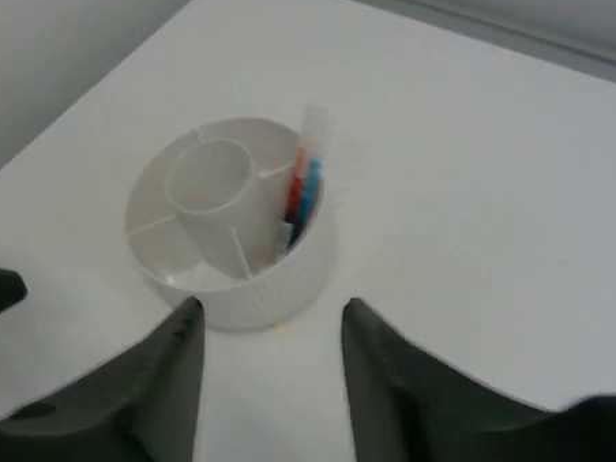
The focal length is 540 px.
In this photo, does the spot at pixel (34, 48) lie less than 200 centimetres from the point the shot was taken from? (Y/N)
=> Y
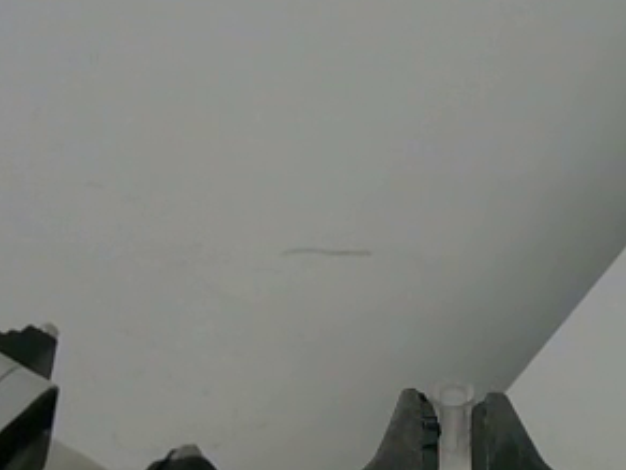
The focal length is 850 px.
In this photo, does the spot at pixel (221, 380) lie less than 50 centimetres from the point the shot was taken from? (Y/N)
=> N
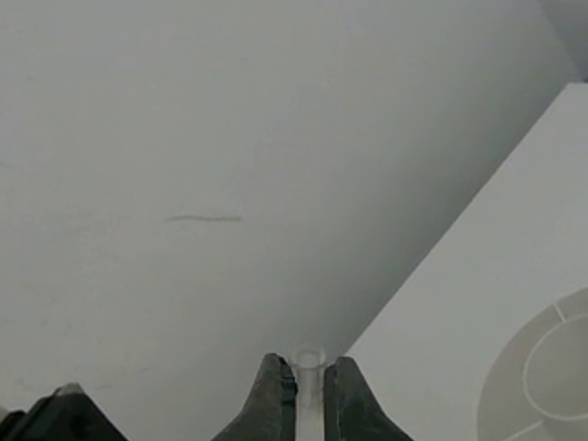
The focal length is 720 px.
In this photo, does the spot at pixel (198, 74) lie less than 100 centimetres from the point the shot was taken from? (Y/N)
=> Y
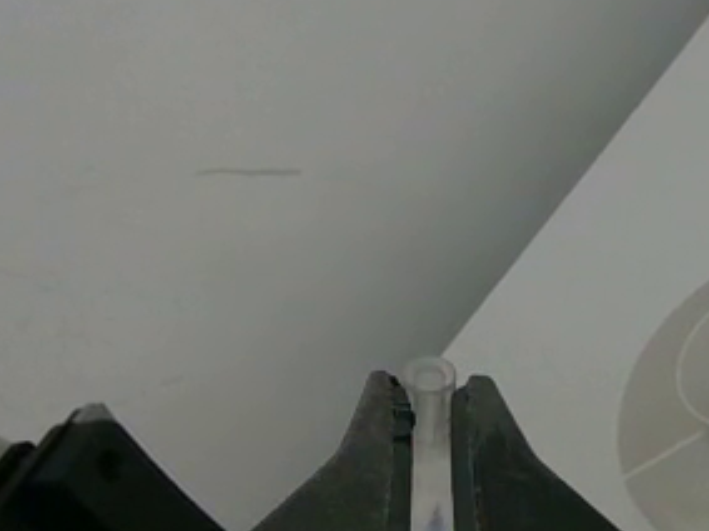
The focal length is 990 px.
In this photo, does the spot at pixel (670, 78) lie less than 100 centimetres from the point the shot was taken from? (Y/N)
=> Y
